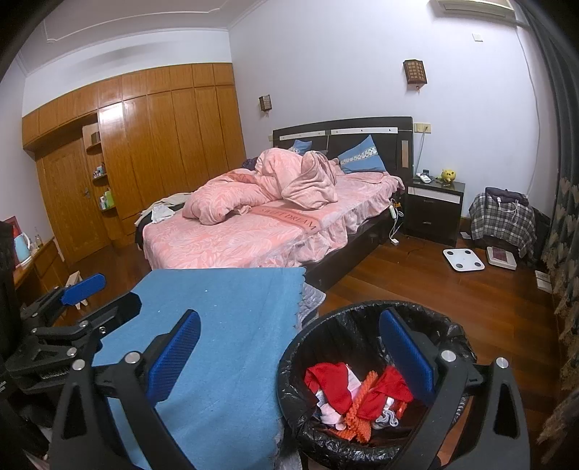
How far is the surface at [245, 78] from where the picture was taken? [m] Approximately 2.86 m.
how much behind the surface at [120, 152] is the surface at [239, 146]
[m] The surface at [239, 146] is farther by 1.36 m.
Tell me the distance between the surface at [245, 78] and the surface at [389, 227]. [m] Straight line: 3.27 m.
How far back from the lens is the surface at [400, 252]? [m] About 1.56 m.
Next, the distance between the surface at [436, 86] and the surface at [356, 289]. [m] 1.89 m or so.
